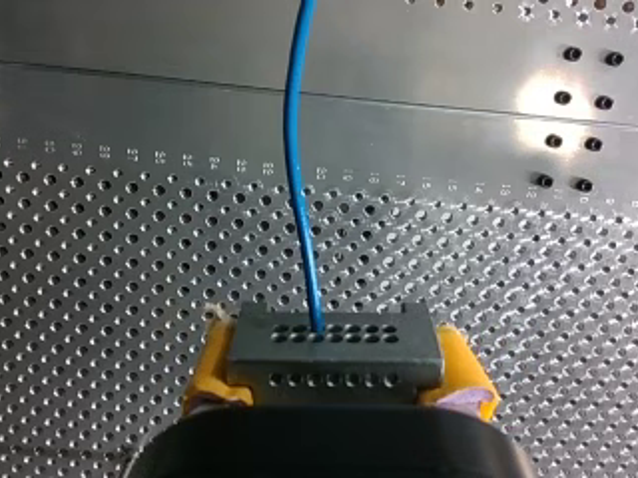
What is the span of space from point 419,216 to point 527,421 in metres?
0.21

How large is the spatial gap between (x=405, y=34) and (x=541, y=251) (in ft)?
0.64

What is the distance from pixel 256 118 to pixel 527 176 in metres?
0.20

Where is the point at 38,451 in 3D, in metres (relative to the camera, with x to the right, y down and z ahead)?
(-0.243, 0.185, 0.523)

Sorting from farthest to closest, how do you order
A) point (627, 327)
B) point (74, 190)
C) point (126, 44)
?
point (627, 327) → point (74, 190) → point (126, 44)

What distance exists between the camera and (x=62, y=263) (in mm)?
471

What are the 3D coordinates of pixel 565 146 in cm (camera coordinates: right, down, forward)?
(18.1, -6.8, 44.2)

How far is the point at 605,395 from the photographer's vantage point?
50.2cm

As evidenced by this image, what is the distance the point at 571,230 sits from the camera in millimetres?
461

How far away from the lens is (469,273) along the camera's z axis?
472mm

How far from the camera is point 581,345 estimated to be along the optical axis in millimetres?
489

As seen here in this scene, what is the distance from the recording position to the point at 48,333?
488 mm

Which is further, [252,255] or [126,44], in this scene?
[252,255]

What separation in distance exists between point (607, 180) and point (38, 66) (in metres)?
0.42

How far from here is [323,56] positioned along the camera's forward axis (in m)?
0.43

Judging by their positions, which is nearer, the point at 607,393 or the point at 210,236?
the point at 210,236

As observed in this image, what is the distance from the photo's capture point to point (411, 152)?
1.458 ft

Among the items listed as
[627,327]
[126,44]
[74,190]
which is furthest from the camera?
[627,327]

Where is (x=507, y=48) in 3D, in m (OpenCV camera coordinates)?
(0.132, -0.133, 0.423)

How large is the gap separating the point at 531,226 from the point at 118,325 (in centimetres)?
33.5

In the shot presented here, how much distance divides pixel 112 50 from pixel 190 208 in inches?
4.78

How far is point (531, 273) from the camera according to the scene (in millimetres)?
471
